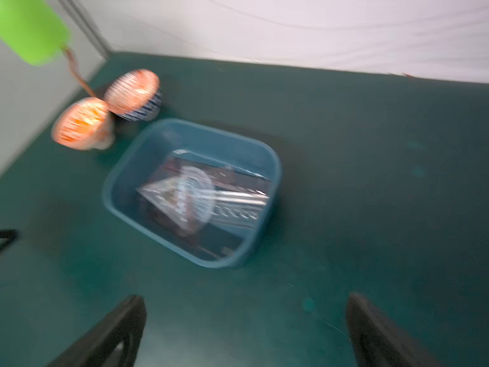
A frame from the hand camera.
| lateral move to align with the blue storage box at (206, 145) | left 2.2 in |
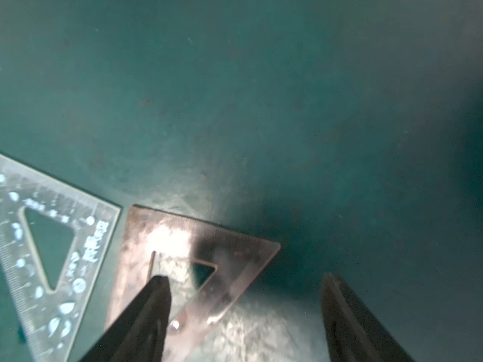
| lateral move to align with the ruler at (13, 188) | left 4.6 in |
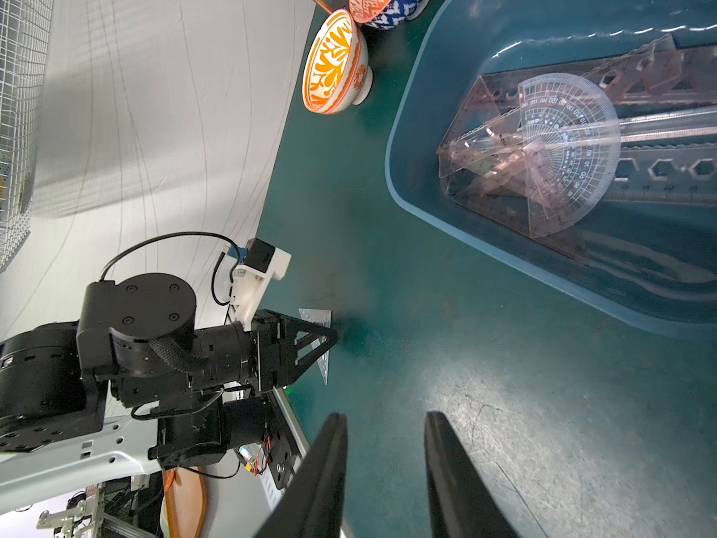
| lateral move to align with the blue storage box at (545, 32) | right 4.8 in |
